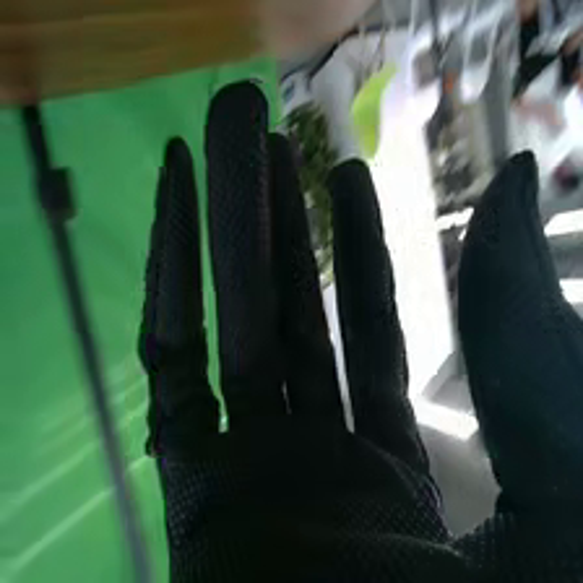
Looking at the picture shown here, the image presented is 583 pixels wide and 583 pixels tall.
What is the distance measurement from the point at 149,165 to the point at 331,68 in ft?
6.74

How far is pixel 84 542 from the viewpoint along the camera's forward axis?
0.97 meters

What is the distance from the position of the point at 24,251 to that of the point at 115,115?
1.193 feet

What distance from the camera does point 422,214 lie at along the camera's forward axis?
3008mm

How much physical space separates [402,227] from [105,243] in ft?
8.31

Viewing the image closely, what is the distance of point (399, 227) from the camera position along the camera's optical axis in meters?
2.84

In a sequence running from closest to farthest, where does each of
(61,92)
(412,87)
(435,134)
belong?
(61,92), (412,87), (435,134)

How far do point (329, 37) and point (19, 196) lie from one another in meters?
0.98

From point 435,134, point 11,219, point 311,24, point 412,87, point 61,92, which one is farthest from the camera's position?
point 435,134

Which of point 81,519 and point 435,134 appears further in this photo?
point 435,134

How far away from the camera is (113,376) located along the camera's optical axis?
3.316ft

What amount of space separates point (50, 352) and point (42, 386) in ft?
0.20

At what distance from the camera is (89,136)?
97.9 cm

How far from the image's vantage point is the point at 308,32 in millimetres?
497

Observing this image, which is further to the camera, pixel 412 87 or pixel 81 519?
pixel 412 87

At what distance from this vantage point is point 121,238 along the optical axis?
1.03 m

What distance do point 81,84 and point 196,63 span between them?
137 millimetres

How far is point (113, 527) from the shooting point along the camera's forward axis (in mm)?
1014

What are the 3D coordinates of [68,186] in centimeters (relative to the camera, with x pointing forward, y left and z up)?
(33.7, 26.1, 6.7)

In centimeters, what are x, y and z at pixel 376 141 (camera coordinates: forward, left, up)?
(268.1, -74.4, 75.9)

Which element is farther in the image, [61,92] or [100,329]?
[100,329]

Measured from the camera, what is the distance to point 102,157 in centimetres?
99.9

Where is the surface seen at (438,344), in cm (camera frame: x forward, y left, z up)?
(314.9, -154.7, -33.4)
